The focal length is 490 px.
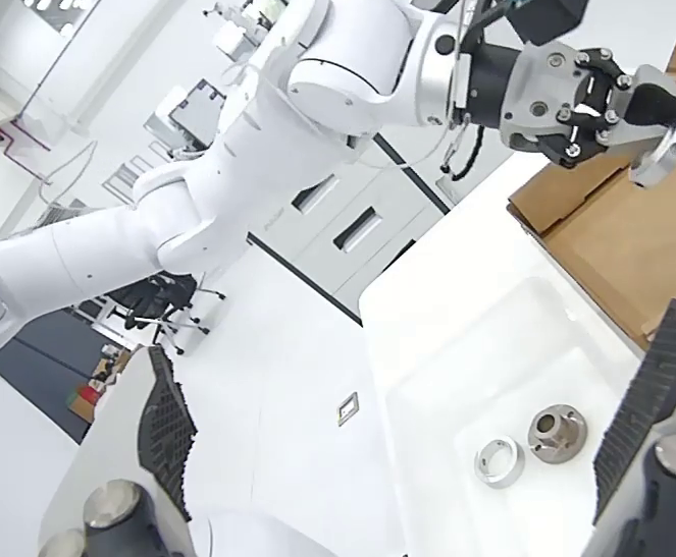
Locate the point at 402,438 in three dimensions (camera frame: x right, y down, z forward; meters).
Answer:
(0.069, 0.198, 0.586)

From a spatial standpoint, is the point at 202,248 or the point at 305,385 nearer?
the point at 202,248

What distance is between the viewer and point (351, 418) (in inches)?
78.00

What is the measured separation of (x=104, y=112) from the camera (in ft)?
19.655

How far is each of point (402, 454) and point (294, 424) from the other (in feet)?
6.203

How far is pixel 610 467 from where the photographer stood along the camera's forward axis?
0.083 meters

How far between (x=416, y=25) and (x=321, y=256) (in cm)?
82.2

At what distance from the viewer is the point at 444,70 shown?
0.347m

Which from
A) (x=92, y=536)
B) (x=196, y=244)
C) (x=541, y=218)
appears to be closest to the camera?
(x=92, y=536)

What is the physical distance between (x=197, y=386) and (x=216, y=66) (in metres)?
3.608

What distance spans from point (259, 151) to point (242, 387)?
2.961 m

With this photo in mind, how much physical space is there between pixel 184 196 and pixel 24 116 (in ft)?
21.603

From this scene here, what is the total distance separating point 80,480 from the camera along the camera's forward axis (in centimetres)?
8.9

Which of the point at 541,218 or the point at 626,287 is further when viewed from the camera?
the point at 541,218

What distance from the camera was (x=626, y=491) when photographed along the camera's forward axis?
0.236 feet

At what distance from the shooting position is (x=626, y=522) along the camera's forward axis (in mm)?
67

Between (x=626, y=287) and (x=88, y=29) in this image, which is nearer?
(x=626, y=287)

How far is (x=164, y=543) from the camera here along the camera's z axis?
0.075m

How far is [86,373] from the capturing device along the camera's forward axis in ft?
13.759

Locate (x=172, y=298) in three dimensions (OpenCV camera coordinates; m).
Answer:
(-1.423, 0.202, 4.466)

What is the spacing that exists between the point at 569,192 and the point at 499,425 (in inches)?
12.18

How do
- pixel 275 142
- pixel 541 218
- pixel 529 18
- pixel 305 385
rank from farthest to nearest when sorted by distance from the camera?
pixel 305 385
pixel 541 218
pixel 275 142
pixel 529 18

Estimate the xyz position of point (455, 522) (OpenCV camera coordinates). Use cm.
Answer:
(10.4, 23.5, 44.0)
